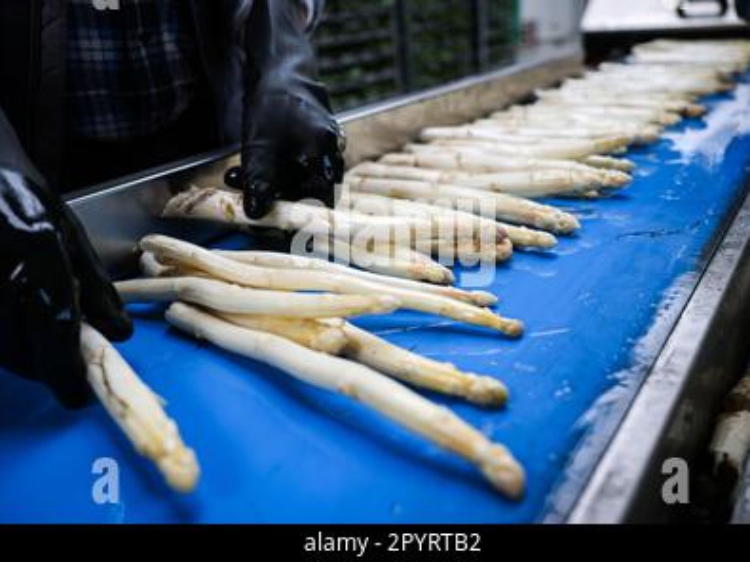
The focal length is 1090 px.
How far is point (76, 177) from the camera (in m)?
0.961
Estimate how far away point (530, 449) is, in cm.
57.5
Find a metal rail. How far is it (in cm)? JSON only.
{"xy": [693, 355], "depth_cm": 63.0}
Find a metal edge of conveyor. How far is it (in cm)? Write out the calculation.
Pixel: (363, 131)
Edge pixels: (86, 226), (580, 56)
Size in the image = √((580 − 86)² + (226 − 56)²) = 522 px
True size ≈ 51.5 cm
Depth = focal length × true size / size in the image = 1090 × 51.5 / 522 = 107.5 cm
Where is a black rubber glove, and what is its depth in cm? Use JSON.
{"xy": [283, 111], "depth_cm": 82.9}
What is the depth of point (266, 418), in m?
0.611
